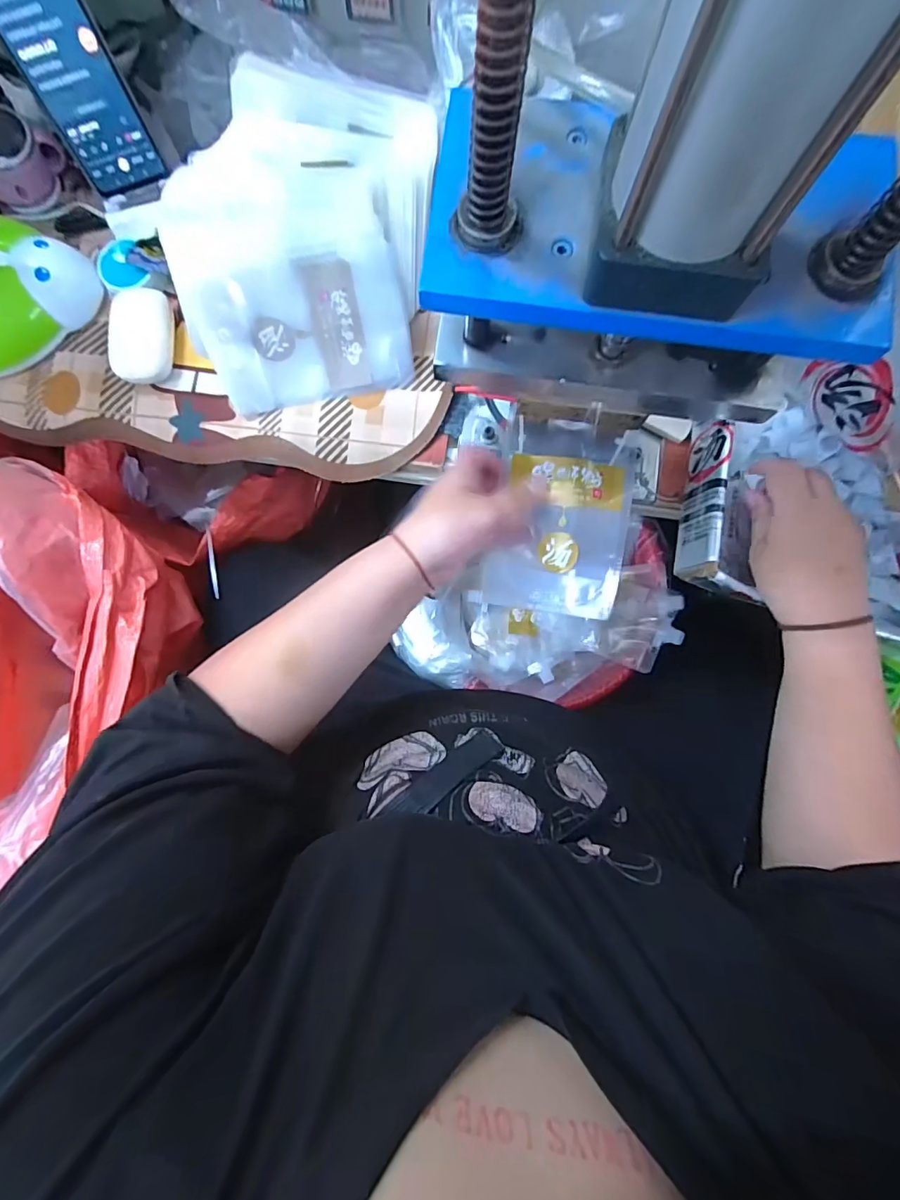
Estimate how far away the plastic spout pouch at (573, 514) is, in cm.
41.4
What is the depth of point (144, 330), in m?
0.460
